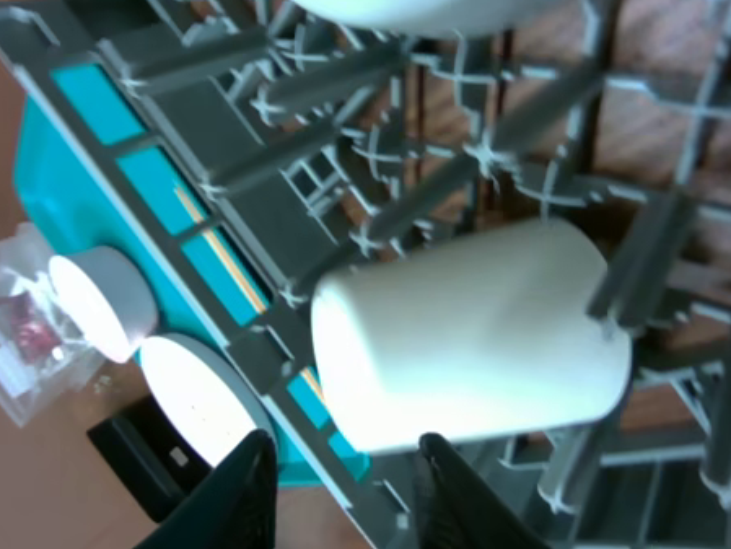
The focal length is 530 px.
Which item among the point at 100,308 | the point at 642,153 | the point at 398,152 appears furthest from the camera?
the point at 100,308

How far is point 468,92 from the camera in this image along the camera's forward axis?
188mm

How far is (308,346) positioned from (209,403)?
0.31 meters

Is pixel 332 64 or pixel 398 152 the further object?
pixel 398 152

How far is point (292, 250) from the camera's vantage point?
27.2cm

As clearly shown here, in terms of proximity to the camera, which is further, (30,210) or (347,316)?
(30,210)

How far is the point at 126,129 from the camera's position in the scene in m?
0.39

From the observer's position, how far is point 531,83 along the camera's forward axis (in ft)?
0.64

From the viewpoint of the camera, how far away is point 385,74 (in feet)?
0.66

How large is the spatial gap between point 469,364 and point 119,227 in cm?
41.4

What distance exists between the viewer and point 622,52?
0.18m

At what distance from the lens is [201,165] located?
0.851ft

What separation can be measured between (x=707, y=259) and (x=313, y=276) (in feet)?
0.48

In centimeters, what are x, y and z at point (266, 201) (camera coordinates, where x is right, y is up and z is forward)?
(-5.2, 3.8, 27.3)

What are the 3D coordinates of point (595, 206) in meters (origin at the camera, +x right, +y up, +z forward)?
(0.089, 0.026, 0.207)

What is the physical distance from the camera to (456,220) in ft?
0.81

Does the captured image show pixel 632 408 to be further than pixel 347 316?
Yes

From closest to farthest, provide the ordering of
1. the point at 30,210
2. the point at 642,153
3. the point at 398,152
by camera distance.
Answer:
the point at 642,153 < the point at 398,152 < the point at 30,210

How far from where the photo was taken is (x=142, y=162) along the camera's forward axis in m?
0.39

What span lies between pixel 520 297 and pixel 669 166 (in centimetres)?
7.6

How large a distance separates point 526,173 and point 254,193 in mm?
137

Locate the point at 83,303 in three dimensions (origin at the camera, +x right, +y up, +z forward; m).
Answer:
(-0.267, -0.028, 0.488)

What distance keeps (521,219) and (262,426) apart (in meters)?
0.33
